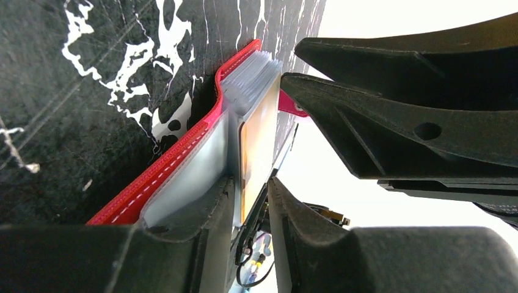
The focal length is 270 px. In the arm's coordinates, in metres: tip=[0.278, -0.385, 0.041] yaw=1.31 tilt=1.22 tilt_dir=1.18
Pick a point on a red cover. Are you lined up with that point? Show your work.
Red cover: pixel (119, 213)
Where the gripper would land if lowered vertically: (247, 179)
Offset right in the image ~ -0.052 m
Offset up in the image ~ 0.066 m (measured parallel to the ground, though from here the point appears below the landing spot)
Image right, in the arm's axes = (cos(yaw), sin(yaw)) = (cos(1.31), sin(1.31)) = (0.258, 0.966)
Image up, in the arm's axes = (-sin(yaw), cos(yaw)) = (-0.966, 0.258)
Move = offset right * image right + offset up * image up = -0.052 * (0.258, 0.966) + 0.066 * (-0.966, 0.258) = (-0.077, -0.033) m
Goal = tip + move = (0.278, -0.385) + (-0.077, -0.033) = (0.201, -0.418) m
Distance to move = sqrt((-0.077)**2 + (-0.033)**2) = 0.084 m
Lined up (within 0.02 m)? 0.084 >= 0.02, so no
